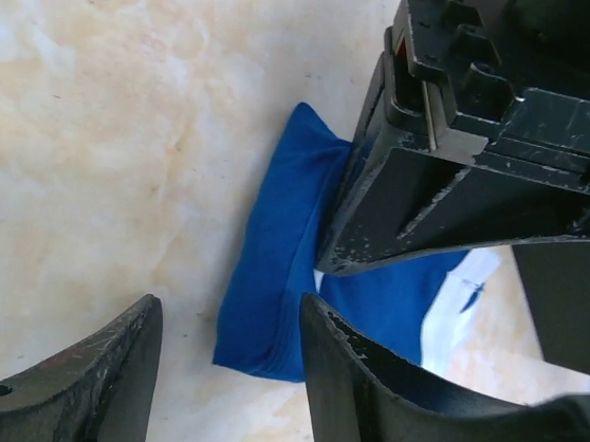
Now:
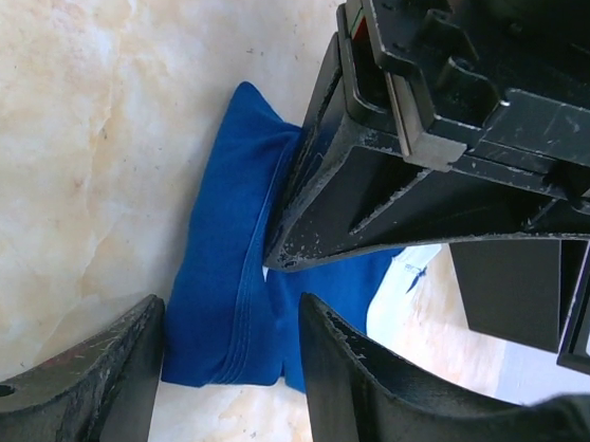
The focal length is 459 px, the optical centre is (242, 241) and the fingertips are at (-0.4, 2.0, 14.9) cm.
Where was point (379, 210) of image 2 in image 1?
[423, 213]
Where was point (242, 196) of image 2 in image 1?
[294, 202]
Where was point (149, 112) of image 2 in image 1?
[217, 129]
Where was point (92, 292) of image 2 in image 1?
[162, 283]
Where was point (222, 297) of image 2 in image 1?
[270, 295]
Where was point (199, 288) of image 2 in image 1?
[250, 286]
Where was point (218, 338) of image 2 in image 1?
[265, 332]
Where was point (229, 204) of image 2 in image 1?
[282, 210]
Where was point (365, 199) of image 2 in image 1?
[411, 203]
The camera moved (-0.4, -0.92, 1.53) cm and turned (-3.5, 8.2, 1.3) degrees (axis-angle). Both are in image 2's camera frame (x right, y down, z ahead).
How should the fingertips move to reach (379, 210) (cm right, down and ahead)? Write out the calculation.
In image 1: (423, 213)
Lens distortion: small
Without the rotation = (423, 213) rotated by (3.5, -8.2, -1.3) degrees = (351, 183)
Disparity in x = 351 - 379 = -28 px
Pixels from centre = 351 - 242 = 109 px
Depth = (focal length * move right - pixels from centre * move ahead) / disparity = (459 * (-0.4) - 109 * 1.53) / (-28) = (-183.6 - 166.77) / (-28) = -350.37 / (-28) = 12.5 cm
Right of the camera = (x - centre x) * depth / focal length = (379 - 242) * 12.5 / 459 = 3.7 cm
Down from the camera = (y - centre y) * depth / focal length = (210 - 241) * 12.5 / 459 = -0.8 cm
From the fingertips = (right, down, depth) - fingertips = (3.7, -0.8, 12.5) - (-0.4, 2.0, 14.9) = (4.1, -2.8, -2.4) cm
Is that point where the fingertips would close? no
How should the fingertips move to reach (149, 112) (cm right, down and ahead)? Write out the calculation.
In image 1: (217, 129)
Lens distortion: small
Without the rotation = (217, 129) rotated by (3.5, -8.2, -1.3) degrees = (146, 98)
Disparity in y = 98 - 112 = -14 px
Pixels from centre = 98 - 241 = -143 px
Depth = (focal length * move down - pixels from centre * move ahead) / disparity = (459 * (-0.92) - (-143) * 1.53) / (-14) = (-422.28 - (-218.79)) / (-14) = -203.49 / (-14) = 14.5 cm
Right of the camera = (x - centre x) * depth / focal length = (149 - 242) * 14.5 / 459 = -2.9 cm
Down from the camera = (y - centre y) * depth / focal length = (112 - 241) * 14.5 / 459 = -4.1 cm
From the fingertips = (right, down, depth) - fingertips = (-2.9, -4.1, 14.5) - (-0.4, 2.0, 14.9) = (-2.5, -6.1, -0.4) cm
Is that point where the fingertips would close? no
